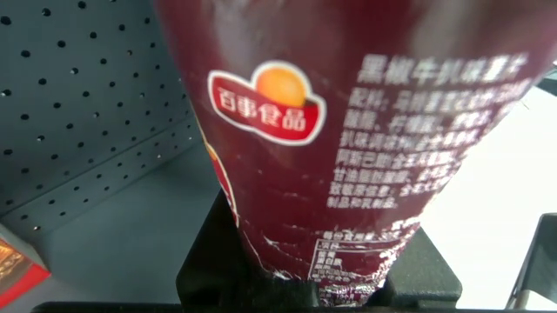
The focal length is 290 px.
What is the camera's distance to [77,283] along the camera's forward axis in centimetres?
26.6

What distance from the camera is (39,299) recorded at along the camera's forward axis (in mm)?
252

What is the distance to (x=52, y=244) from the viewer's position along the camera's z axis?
286 millimetres

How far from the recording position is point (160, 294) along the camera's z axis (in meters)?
0.274

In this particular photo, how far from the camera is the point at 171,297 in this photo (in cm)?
27.2

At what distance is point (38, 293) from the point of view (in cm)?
25.5

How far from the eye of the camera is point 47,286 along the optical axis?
260mm

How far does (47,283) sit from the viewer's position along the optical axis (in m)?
0.261

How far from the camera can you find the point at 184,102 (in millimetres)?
359
